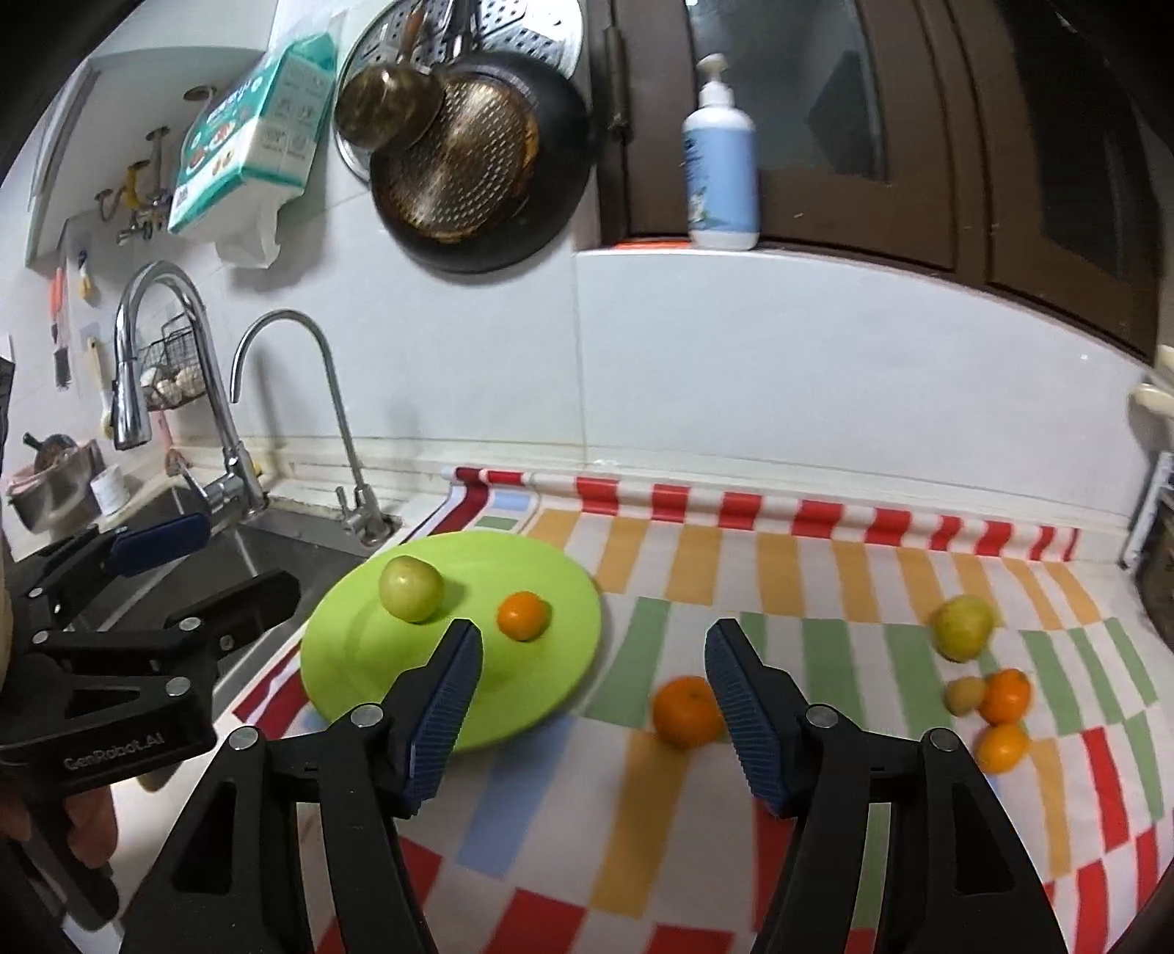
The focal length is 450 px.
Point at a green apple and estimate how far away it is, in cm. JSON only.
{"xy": [412, 589], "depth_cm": 29.7}
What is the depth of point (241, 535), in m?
0.485
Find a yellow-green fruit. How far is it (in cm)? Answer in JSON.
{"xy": [963, 628], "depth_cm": 22.6}
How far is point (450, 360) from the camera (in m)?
0.436
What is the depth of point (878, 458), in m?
0.358
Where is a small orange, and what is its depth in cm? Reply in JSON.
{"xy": [523, 617], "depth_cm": 28.8}
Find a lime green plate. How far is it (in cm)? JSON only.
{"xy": [353, 661], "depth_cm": 27.3}
